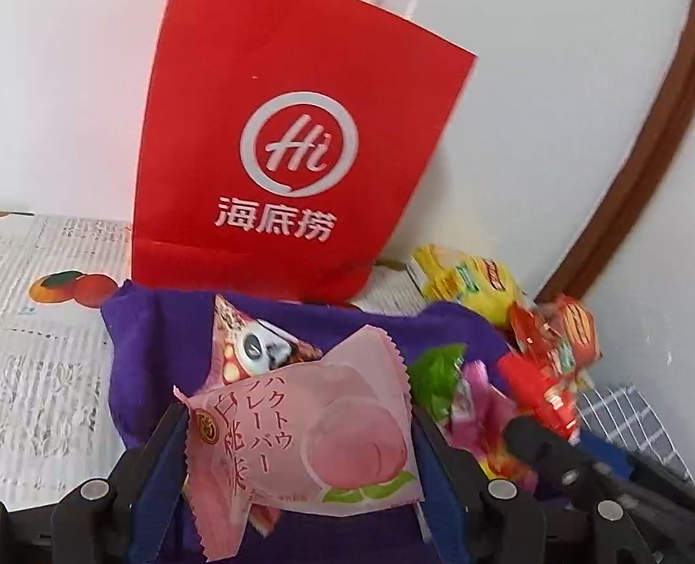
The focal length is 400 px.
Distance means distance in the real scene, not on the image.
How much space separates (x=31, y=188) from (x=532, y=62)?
58.9 centimetres

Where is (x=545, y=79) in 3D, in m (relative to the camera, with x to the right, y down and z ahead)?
(0.259, -0.259, 0.414)

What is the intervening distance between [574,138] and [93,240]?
0.632m

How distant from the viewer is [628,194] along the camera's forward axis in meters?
0.556

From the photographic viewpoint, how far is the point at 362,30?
228mm

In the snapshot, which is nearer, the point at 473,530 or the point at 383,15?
the point at 473,530

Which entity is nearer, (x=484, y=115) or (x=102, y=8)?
(x=102, y=8)

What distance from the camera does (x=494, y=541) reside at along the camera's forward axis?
6.1cm

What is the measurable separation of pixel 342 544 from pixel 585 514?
185 millimetres

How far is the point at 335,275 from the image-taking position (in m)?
0.370

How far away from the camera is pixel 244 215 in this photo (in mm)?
298

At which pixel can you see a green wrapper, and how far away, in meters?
[437, 375], 0.309 meters

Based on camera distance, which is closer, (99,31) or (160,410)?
(160,410)

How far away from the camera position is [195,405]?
0.360 ft

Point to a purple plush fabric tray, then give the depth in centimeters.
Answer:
(150, 365), 22.3 centimeters

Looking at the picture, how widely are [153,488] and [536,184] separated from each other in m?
0.595

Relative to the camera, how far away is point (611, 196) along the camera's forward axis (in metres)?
0.580

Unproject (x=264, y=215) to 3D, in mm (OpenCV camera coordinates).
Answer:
(-64, -53, 303)

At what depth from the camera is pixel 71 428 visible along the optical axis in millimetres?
191
